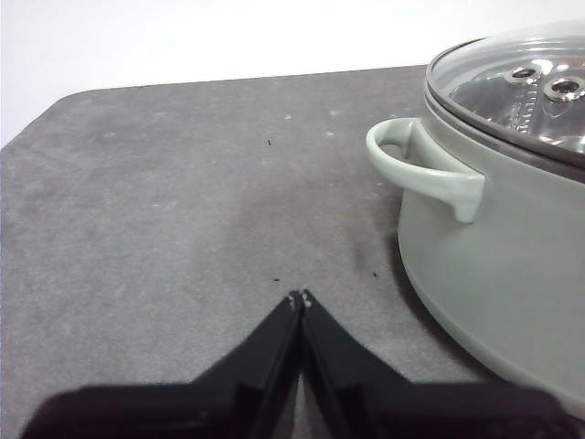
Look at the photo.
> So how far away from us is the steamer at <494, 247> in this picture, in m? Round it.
around 0.19 meters
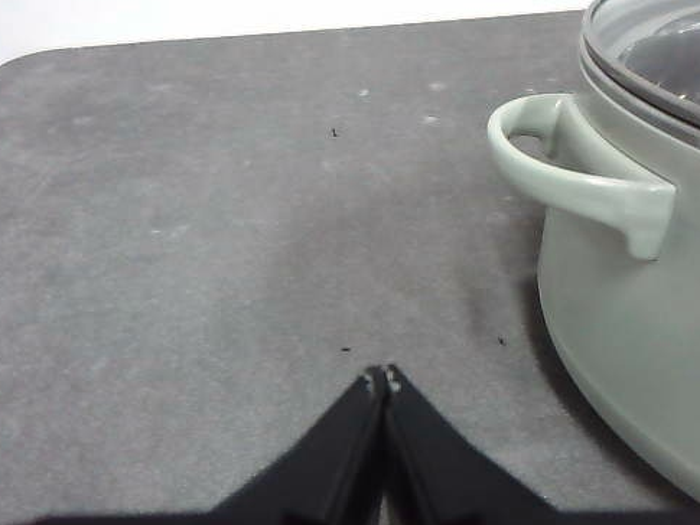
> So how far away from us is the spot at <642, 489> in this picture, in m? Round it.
around 0.24 meters
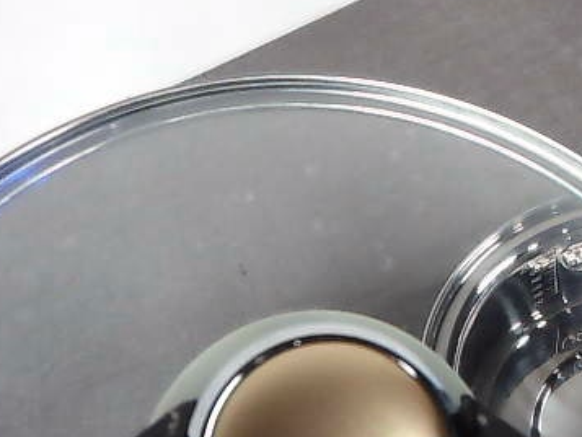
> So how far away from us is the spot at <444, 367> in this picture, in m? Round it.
around 0.12 meters
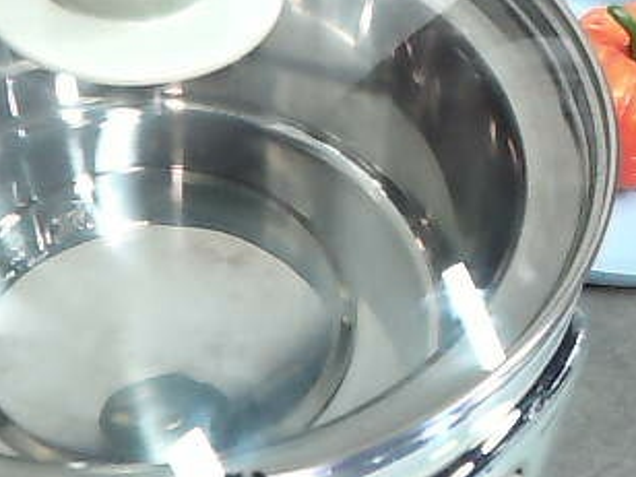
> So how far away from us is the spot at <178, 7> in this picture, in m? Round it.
around 0.21 meters
